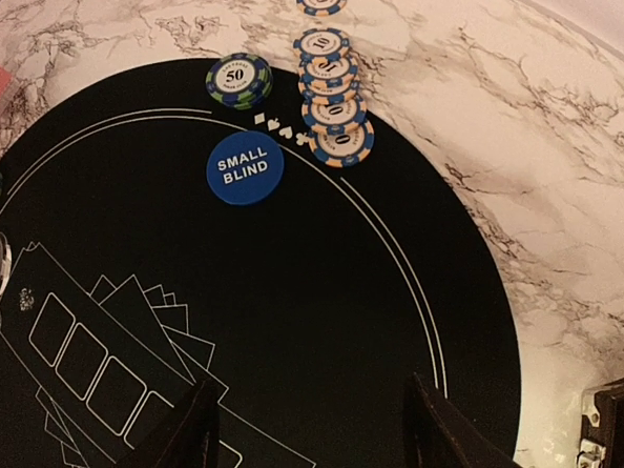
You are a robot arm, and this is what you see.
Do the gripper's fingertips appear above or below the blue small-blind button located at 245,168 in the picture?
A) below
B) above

A) below

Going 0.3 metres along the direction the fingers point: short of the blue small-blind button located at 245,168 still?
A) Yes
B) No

B) No

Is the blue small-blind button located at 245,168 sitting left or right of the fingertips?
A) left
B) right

A) left

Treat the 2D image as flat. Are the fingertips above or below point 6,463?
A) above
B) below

A) above

